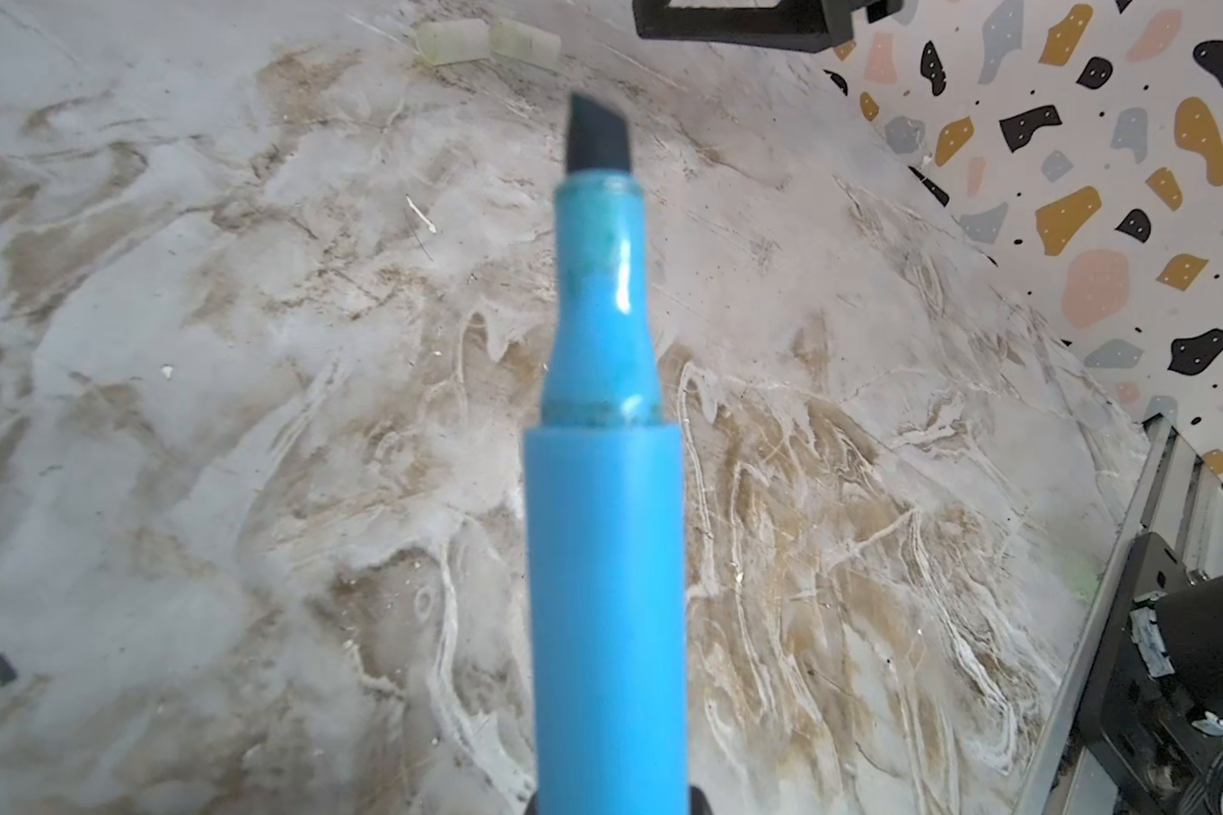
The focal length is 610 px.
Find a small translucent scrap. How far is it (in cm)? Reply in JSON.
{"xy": [450, 39], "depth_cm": 29.1}
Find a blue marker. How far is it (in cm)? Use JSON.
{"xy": [599, 387], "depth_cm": 5.1}
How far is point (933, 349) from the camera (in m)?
0.393
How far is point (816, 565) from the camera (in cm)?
24.8
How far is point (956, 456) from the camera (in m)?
0.341
